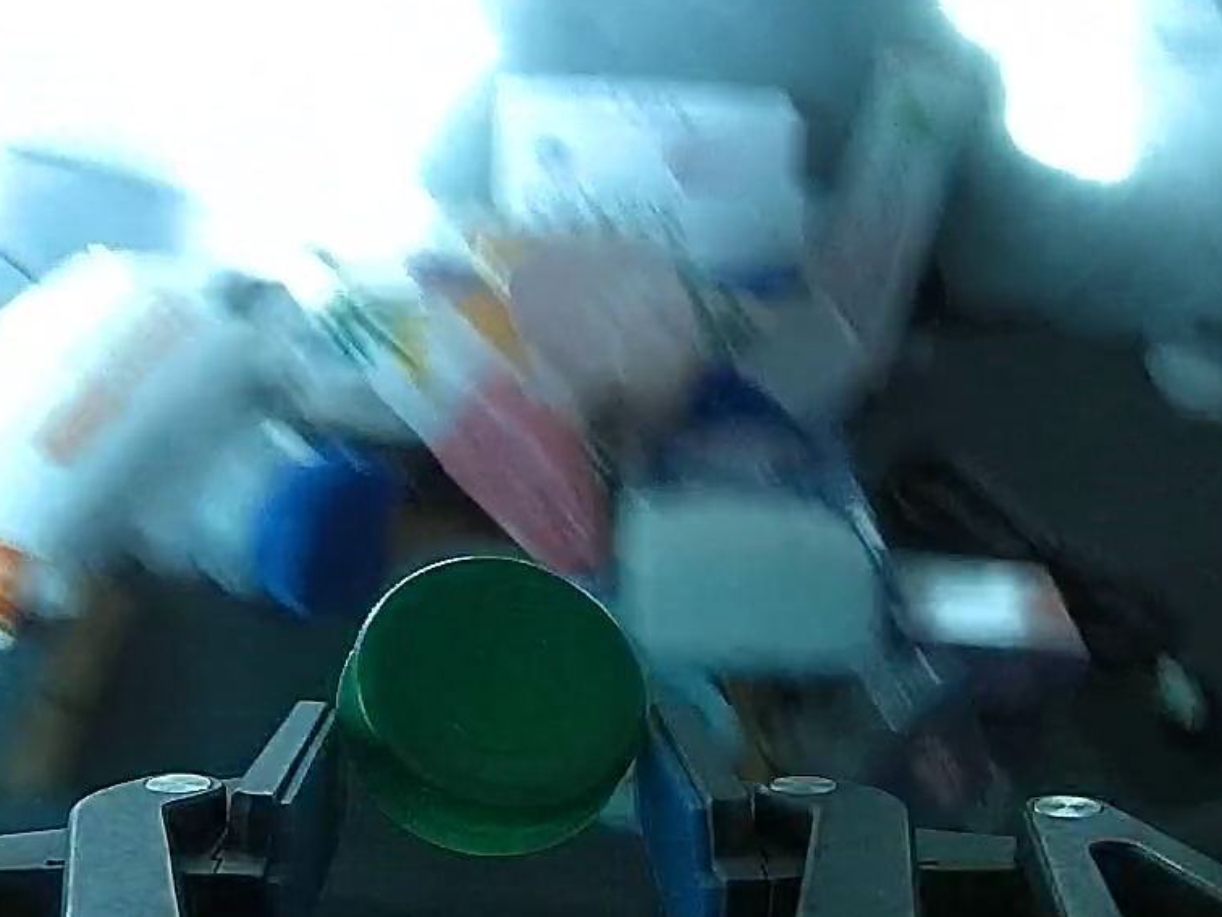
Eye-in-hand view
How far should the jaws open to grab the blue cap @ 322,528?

3.2 centimetres or so.

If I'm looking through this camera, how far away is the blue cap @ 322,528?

Estimated at 26.7 centimetres.

